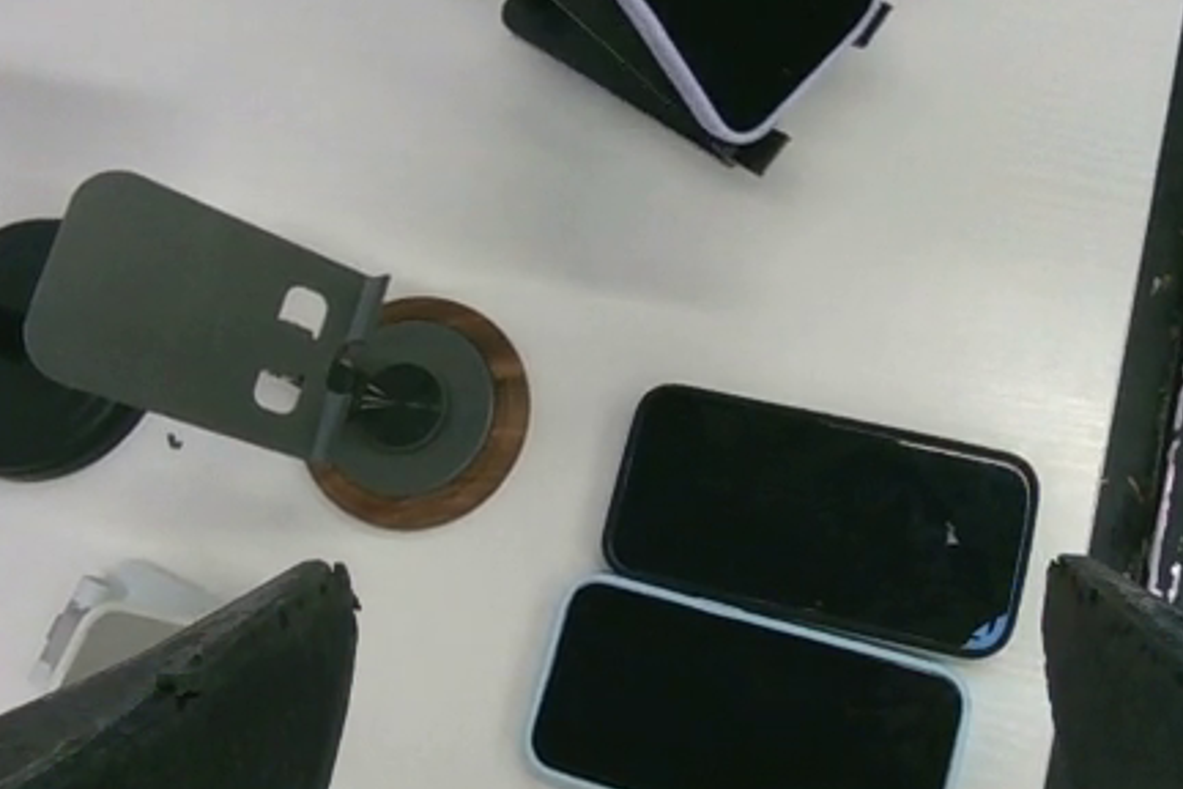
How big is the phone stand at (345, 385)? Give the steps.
Actual size ≈ 17.3 cm
Edges: (47, 266), (518, 454)
Size in the image = √((518 - 47)² + (454 - 266)²) = 507 px
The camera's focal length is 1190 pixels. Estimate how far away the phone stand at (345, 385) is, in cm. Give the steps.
Distance = focal length · actual size / size in the image = 1190 · 17.3 / 507 = 40.6 cm
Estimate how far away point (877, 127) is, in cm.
47.2
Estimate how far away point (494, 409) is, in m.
0.459
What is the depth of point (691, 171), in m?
0.479
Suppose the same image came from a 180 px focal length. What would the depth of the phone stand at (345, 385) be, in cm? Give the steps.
Distance = focal length · actual size / size in the image = 180 · 17.3 / 507 = 6.1 cm
